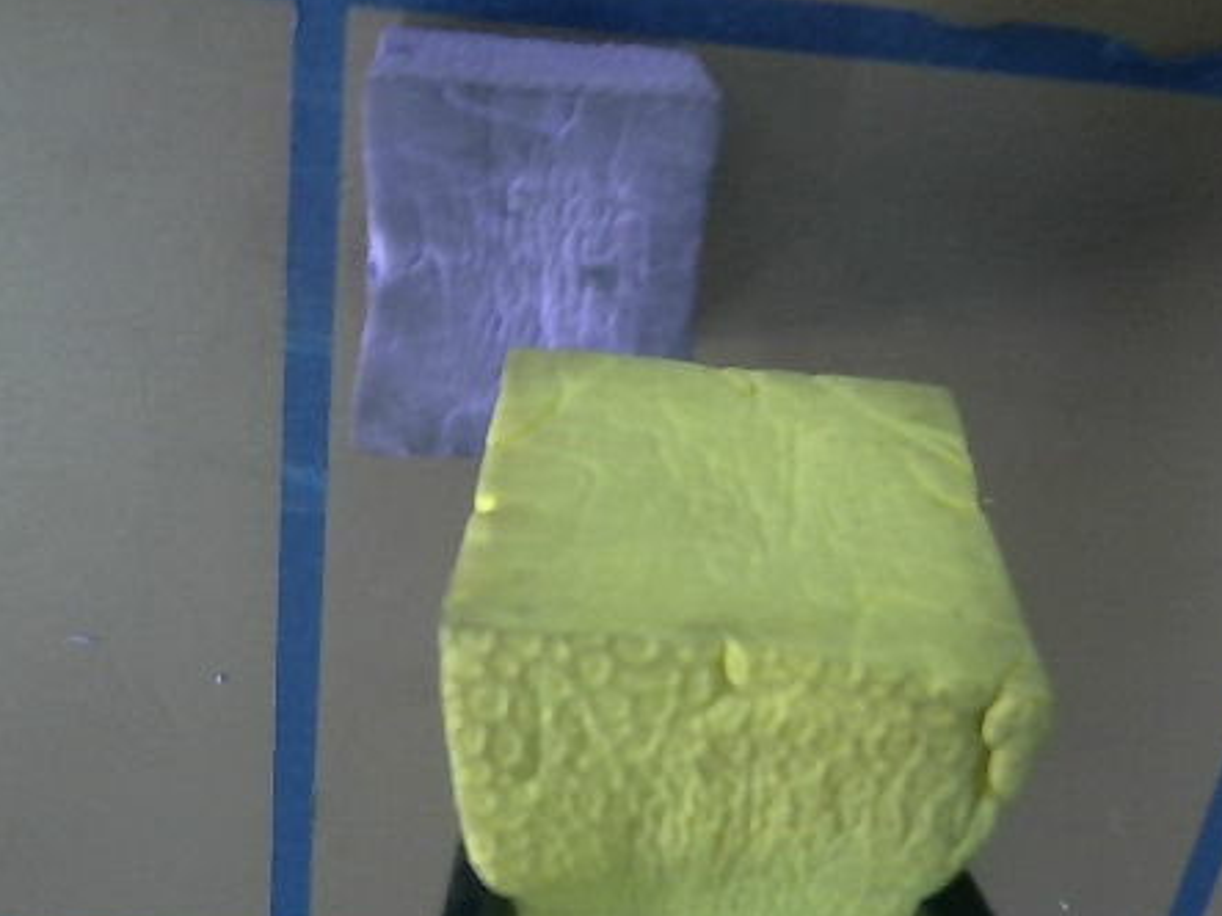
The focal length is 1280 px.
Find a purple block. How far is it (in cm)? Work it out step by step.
Position in the image: (536, 172)
Opposite edges: (370, 239), (697, 264)
Apparent size = √((697 − 370)² + (264 − 239)²) = 328 px
Real size ≈ 5.2 cm
Distance from the camera = focal length × real size / apparent size = 1280 × 5.2 / 328 = 20.3 cm
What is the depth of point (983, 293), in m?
0.27
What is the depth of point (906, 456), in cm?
14.9
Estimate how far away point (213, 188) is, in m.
0.25
